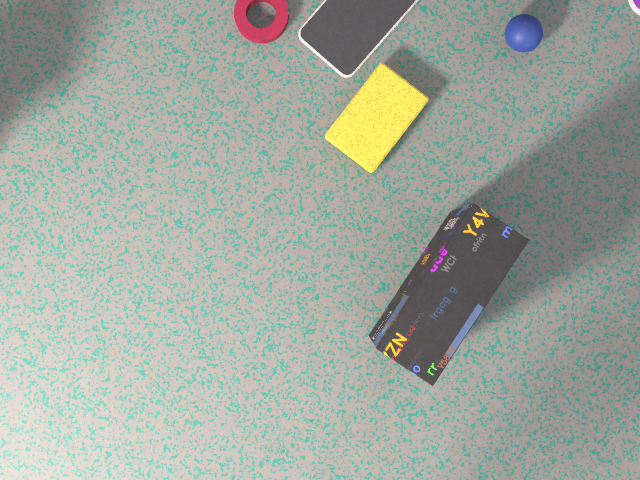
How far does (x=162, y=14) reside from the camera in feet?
4.047

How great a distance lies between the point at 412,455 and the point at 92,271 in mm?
392

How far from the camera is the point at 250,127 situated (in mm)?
1232

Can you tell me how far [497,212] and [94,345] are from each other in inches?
17.77

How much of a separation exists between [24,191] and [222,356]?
27.4 centimetres

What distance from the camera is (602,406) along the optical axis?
1.227 meters

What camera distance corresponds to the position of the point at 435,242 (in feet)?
3.811

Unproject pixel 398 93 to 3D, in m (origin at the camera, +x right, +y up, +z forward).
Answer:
(0.082, 0.153, 1.206)

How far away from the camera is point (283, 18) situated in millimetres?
1214

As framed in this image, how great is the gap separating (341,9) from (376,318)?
0.330 meters

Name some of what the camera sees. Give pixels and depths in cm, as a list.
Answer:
- ball (523, 33): 119.4 cm

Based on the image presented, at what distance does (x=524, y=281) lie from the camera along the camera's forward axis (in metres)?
1.229

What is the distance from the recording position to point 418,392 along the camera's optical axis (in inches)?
48.33

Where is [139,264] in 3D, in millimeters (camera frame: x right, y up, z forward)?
(-192, -26, 1230)

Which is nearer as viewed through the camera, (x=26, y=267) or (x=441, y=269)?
(x=441, y=269)

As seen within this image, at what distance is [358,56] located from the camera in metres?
1.225

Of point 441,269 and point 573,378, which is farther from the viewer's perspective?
point 573,378
